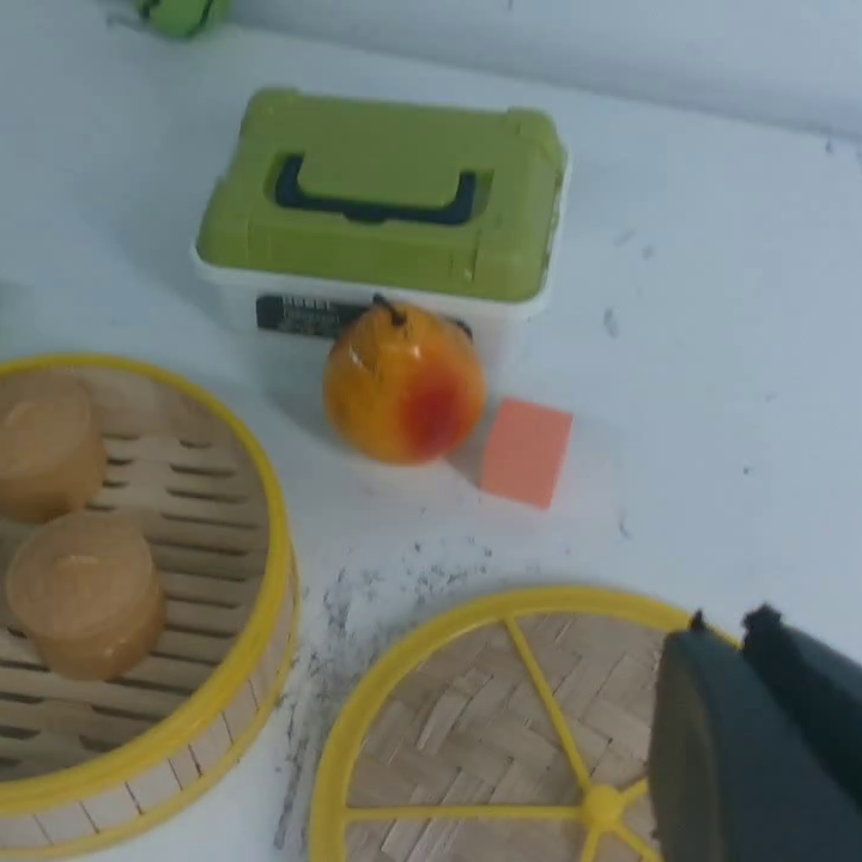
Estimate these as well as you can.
(1) Measure longest side of the lid @ (376, 193).
[A] 18 cm
[B] 27 cm
Solution: [A] 18 cm
(2) Estimate the distance between the camera and the lid @ (376, 193).
[A] 88 cm
[B] 25 cm
[C] 37 cm
[D] 57 cm
Solution: [D] 57 cm
